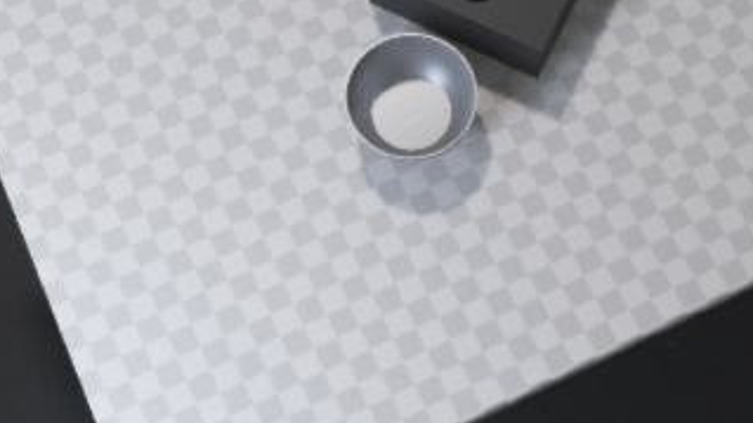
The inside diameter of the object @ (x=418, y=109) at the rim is 9.4 centimeters.
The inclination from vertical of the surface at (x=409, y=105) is 90°.
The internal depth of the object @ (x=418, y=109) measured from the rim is 3.7 centimeters.
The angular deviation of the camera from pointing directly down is 15°.
